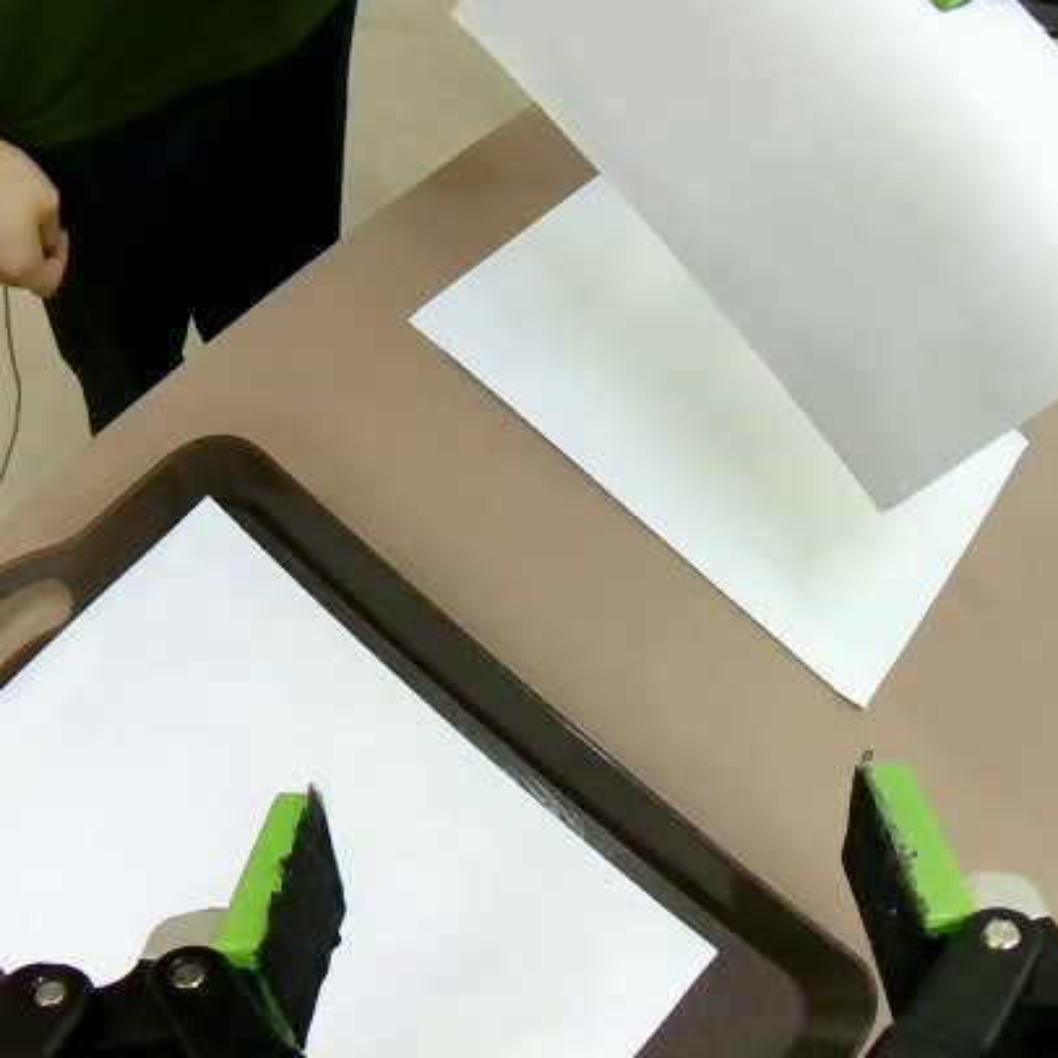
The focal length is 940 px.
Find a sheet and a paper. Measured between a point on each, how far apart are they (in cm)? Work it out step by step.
Sheet: at (579, 324), depth ≈ 48.7 cm
Paper: at (897, 188), depth ≈ 31.4 cm
Gap across the image ≈ 11.2 cm
Depth gap = 48.7 − 31.4 = 17.3 cm
Total distance = √(gap across the image² + depth gap²) = √(11.2² + 17.3²) = 20.6 cm
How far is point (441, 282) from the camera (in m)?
0.48
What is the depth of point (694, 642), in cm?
42.7
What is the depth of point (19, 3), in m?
0.42
